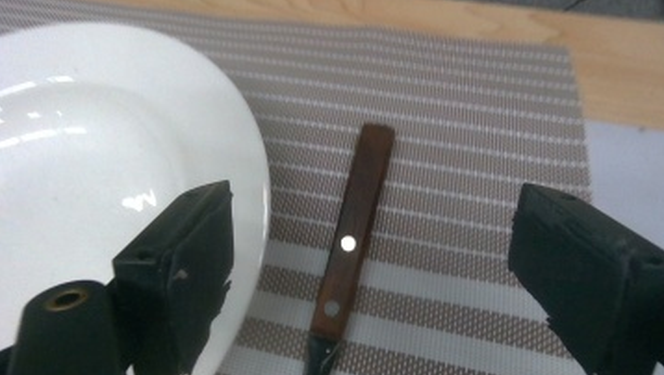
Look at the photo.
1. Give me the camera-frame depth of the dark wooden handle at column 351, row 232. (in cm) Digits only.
17.0
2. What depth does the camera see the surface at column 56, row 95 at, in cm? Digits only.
19.7
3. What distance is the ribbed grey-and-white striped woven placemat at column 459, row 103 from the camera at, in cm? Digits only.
20.7
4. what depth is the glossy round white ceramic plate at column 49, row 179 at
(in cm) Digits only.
19.4
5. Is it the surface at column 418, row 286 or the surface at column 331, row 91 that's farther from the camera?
surface at column 331, row 91
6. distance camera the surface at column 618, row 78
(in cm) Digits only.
22.7
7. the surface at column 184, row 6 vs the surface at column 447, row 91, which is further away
surface at column 184, row 6
